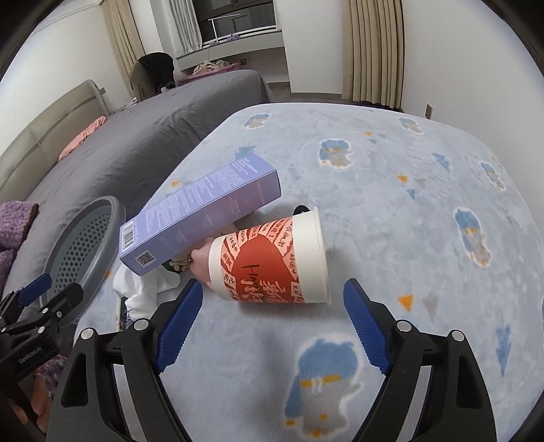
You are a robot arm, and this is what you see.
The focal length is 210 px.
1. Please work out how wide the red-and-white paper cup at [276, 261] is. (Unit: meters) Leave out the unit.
0.054
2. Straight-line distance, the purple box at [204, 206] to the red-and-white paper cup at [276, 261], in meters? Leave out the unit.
0.072
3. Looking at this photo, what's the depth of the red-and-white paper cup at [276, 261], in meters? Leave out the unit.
0.126
